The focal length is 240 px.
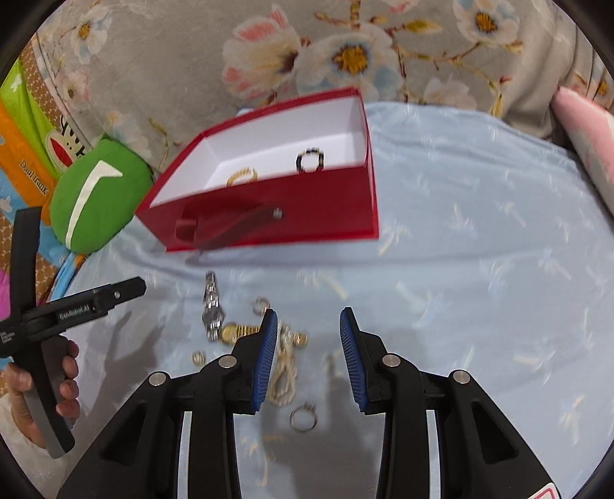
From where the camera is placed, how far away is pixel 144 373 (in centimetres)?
19.6

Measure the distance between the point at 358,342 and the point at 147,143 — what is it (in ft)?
2.240

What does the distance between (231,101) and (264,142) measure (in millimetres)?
140

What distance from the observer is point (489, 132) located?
307 millimetres

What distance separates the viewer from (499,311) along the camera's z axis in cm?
15.5

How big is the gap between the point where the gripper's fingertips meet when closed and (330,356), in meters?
0.064

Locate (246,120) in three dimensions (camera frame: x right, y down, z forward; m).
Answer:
(-0.116, -0.259, 0.383)

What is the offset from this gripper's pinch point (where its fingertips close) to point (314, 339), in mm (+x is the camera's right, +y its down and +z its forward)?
(4, 31, 60)

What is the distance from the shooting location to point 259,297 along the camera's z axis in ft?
0.761

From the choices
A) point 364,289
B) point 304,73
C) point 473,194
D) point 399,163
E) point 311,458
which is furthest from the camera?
point 304,73

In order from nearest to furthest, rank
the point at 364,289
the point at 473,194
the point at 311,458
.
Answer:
the point at 311,458, the point at 364,289, the point at 473,194

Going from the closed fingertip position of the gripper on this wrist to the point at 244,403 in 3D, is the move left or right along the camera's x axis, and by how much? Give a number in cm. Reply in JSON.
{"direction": "left", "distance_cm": 2.1}

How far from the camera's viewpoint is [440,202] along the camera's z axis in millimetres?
260

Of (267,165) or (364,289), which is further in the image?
(267,165)

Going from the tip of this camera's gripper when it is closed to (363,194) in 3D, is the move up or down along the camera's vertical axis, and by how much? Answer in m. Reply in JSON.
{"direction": "up", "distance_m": 0.093}

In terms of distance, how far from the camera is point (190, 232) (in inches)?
10.47

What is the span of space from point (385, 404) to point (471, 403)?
0.096 ft

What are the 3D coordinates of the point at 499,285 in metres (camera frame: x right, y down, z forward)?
(0.179, 0.026, 0.169)

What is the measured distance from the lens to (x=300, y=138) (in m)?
0.406

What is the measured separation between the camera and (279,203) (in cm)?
22.8

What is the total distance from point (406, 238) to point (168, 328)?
0.930 ft

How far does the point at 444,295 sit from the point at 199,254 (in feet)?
0.995

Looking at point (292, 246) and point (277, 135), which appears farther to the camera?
point (277, 135)

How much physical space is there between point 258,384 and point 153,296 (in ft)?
0.929

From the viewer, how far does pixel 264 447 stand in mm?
134

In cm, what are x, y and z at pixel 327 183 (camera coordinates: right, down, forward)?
(1.7, -6.5, 20.0)

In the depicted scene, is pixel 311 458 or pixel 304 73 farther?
pixel 304 73
